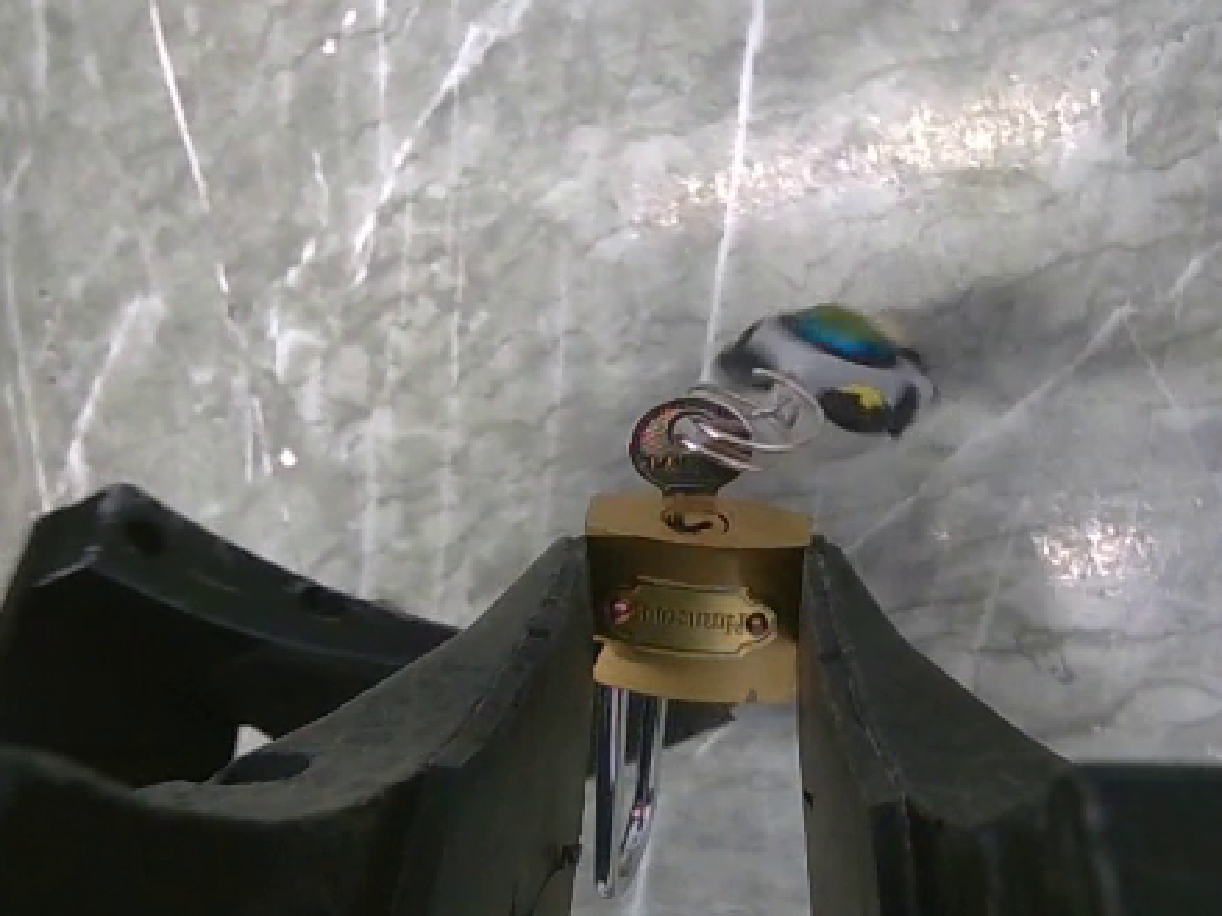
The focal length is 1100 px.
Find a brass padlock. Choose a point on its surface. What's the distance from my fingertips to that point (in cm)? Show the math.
Where the fingertips would meet: at (699, 562), depth ≈ 14.9 cm
Brass padlock: at (697, 577), depth ≈ 14.6 cm
Forward = object depth - fingertip depth = 14.6 - 14.9 = -0.3 cm
Right of the fingertips ≈ 0.0 cm
Down from the fingertips ≈ 0.2 cm
Straight-line distance = sqrt(forward^2 + right^2 + down^2) = sqrt((-0.3)^2 + 0.0^2 + 0.2^2) = 0.4 cm
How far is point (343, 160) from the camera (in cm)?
28.8
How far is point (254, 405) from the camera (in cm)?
33.2
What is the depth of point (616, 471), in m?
0.265
